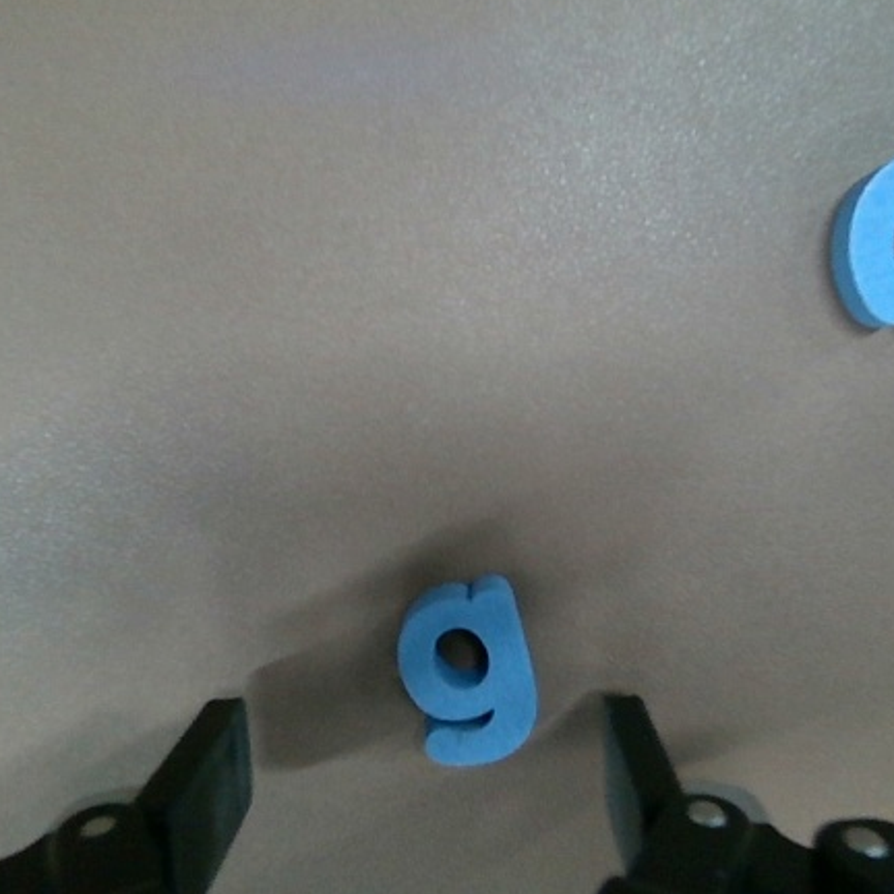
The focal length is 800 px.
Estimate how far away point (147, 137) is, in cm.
14.1
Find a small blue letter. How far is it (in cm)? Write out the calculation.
Pixel: (481, 710)
Opposite edges: (445, 584), (490, 763)
Size in the image = sqrt((490 - 445)**2 + (763 - 584)**2) = 185 px
Physical size ~ 3.4 cm
Distance = focal length * physical size / size in the image = 800 * 3.4 / 185 = 14.7 cm
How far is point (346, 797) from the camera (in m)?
0.15
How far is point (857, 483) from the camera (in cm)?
14.5
